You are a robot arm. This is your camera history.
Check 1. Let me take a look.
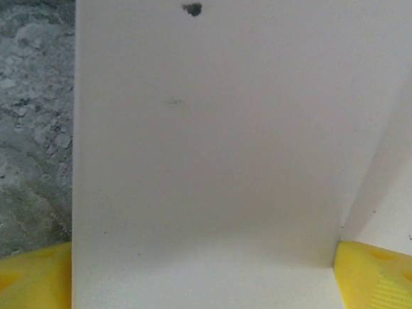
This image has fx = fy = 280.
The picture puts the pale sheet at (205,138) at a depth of 0.079 metres.
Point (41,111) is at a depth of 0.071 metres.
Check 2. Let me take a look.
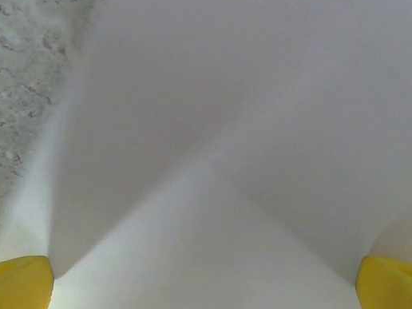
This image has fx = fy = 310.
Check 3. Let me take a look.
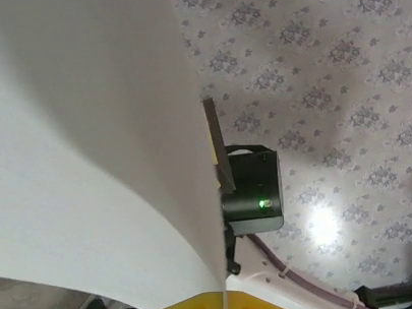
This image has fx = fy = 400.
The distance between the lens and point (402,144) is 0.678 metres.
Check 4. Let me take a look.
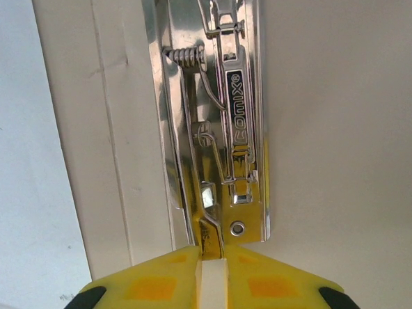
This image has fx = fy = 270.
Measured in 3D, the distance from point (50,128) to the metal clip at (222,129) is 0.066 metres.
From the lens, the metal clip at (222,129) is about 0.086 metres away.
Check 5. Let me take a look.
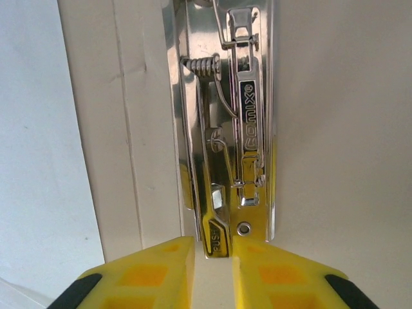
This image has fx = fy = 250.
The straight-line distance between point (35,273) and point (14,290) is 0.016 metres.
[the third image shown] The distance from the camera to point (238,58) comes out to 0.695 metres.
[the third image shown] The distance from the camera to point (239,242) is 0.411 metres.
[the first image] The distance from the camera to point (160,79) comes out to 0.075 metres.
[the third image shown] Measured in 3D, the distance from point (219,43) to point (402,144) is 0.359 metres.
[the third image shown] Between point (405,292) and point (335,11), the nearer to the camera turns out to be point (335,11).
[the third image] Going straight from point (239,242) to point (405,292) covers 0.511 metres.
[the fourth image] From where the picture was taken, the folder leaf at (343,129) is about 0.094 metres away.
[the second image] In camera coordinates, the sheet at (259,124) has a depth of 0.099 metres.
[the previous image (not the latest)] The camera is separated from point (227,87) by 0.083 metres.
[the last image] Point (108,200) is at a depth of 0.104 metres.
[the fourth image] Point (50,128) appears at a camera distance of 0.102 metres.
